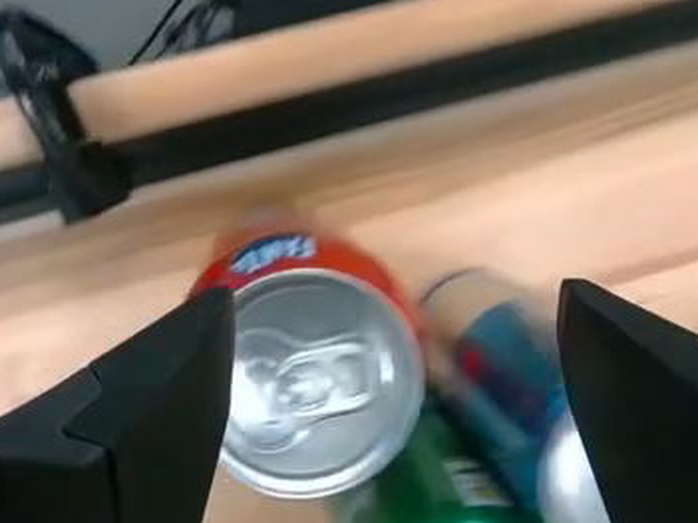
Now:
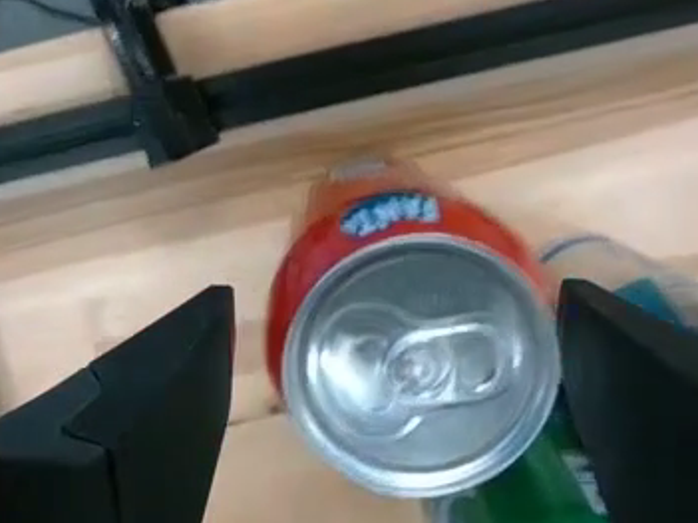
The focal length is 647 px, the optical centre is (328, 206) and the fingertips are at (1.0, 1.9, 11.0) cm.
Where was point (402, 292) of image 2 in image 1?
[286, 319]
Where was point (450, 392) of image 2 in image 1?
[330, 405]
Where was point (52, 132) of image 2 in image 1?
out of view
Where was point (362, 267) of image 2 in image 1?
[251, 299]
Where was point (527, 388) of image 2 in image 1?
[398, 398]
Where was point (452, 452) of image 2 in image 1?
[334, 458]
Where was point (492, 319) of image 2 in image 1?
[363, 339]
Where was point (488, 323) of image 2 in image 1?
[360, 342]
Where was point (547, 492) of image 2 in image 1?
[428, 490]
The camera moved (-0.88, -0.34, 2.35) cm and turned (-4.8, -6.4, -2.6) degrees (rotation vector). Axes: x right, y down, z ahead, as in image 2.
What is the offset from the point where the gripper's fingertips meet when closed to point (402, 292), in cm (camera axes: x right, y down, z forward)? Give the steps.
In image 1: (286, 319)
Lens distortion: small
With the camera's turn undone = (286, 319) rotated by (4.8, 6.4, 2.6) degrees = (355, 263)
Disparity in x = 355 - 402 = -47 px
Pixels from centre = 355 - 328 = 27 px
Depth = (focal length * move right - pixels from centre * move ahead) / disparity = (647 * (-0.88) - 27 * 2.35) / (-47) = (-569.36 - 63.45) / (-47) = -632.81 / (-47) = 13.5 cm
Right of the camera = (x - centre x) * depth / focal length = (402 - 328) * 13.5 / 647 = 1.5 cm
Down from the camera = (y - centre y) * depth / focal length = (292 - 206) * 13.5 / 647 = 1.8 cm
Offset = (right, down, depth) - fingertips = (1.5, 1.8, 13.5) - (1.0, 1.9, 11.0) = (0.5, -0.1, 2.5) cm
Between the fingers? no
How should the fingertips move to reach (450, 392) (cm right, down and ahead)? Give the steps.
In image 1: (330, 405)
Lens distortion: small
With the camera's turn undone = (330, 405) rotated by (4.8, 6.4, 2.6) degrees = (394, 349)
Disparity in x = 394 - 450 = -56 px
Pixels from centre = 394 - 328 = 66 px
Depth = (focal length * move right - pixels from centre * move ahead) / disparity = (647 * (-0.88) - 66 * 2.35) / (-56) = (-569.36 - 155.1) / (-56) = -724.46 / (-56) = 12.9 cm
Right of the camera = (x - centre x) * depth / focal length = (450 - 328) * 12.9 / 647 = 2.4 cm
Down from the camera = (y - centre y) * depth / focal length = (392 - 206) * 12.9 / 647 = 3.7 cm
Offset = (right, down, depth) - fingertips = (2.4, 3.7, 12.9) - (1.0, 1.9, 11.0) = (1.4, 1.8, 1.9) cm
Between the fingers? no
